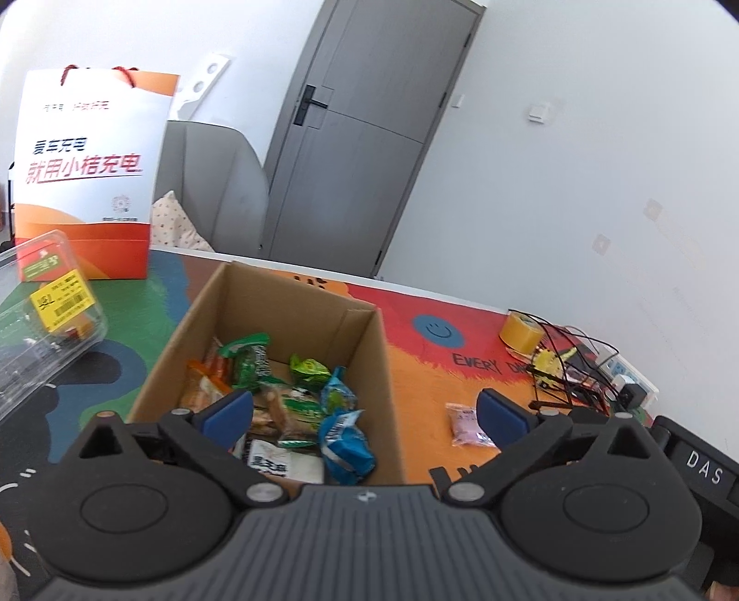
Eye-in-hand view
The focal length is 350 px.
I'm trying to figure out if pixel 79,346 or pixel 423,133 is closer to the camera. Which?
Pixel 79,346.
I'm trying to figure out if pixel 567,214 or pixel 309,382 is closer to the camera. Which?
Pixel 309,382.
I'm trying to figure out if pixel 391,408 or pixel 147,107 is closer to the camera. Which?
Pixel 391,408.
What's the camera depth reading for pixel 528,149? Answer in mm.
~1116mm.
